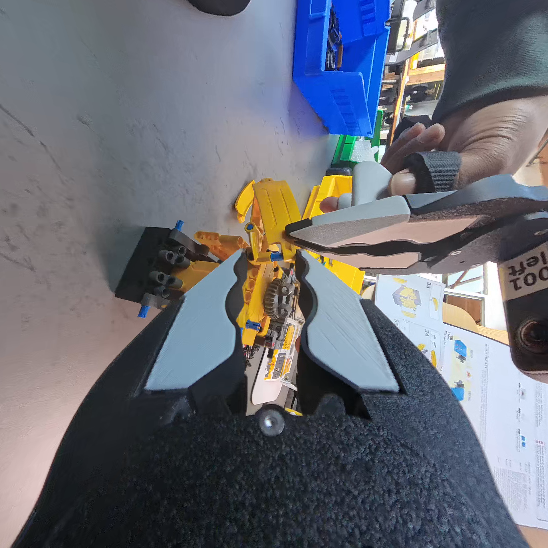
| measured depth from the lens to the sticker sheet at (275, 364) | 18.3 inches |
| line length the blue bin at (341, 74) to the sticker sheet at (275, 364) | 19.2 inches |
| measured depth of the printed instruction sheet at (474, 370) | 16.5 inches |
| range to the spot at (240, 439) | 1.9 inches |
